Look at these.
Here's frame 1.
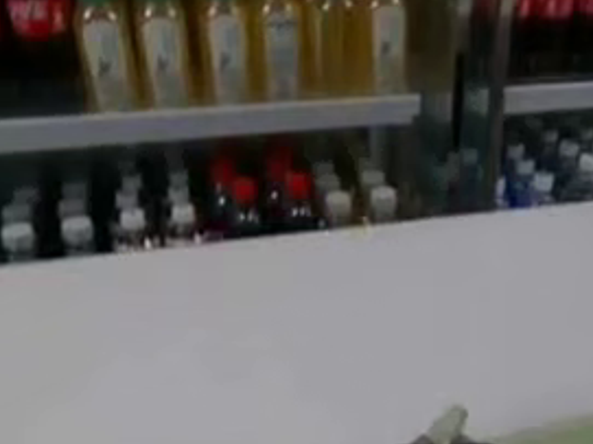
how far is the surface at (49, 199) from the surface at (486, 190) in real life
My estimate is 63.6 cm.
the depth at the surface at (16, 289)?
Depth: 43.4 cm.
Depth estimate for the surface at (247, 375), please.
Somewhere near 35.7 cm.
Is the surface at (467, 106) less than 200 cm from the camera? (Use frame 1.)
yep
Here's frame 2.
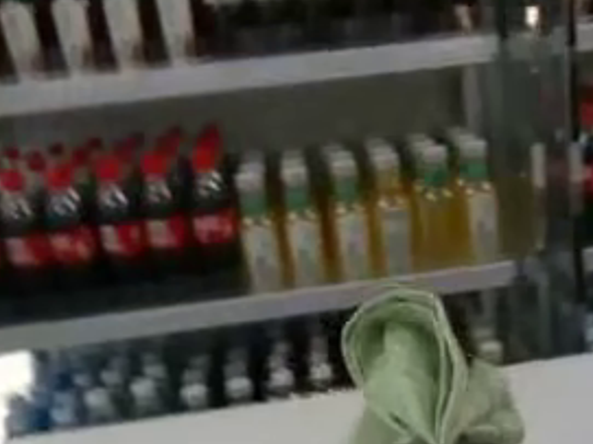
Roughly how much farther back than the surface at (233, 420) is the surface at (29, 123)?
By about 82.5 cm.
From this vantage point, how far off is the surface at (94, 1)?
Roughly 113.3 cm from the viewpoint.
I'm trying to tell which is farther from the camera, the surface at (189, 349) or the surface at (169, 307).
The surface at (189, 349) sits farther back.
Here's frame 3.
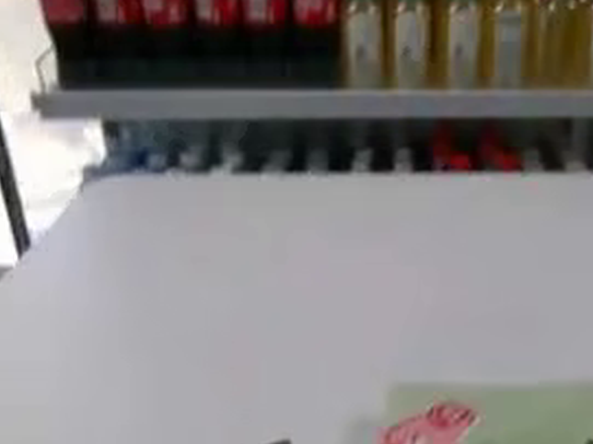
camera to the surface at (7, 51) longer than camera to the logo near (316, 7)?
yep
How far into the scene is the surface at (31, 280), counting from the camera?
I'd say 46.8 cm.
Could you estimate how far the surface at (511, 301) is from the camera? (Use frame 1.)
It's about 40.5 cm away.
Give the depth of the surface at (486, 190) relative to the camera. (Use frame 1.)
96.1 cm.
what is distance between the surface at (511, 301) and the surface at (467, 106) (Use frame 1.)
Roughly 57.8 cm in a straight line.
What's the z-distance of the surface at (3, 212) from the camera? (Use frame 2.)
About 115.3 cm from the camera.
